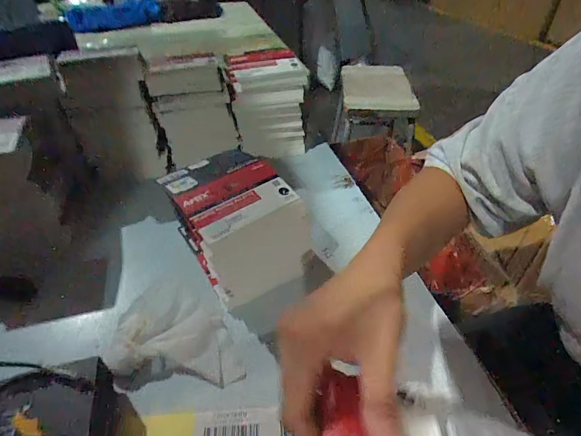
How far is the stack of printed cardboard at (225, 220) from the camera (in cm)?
37.8
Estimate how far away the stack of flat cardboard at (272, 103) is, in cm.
56.4
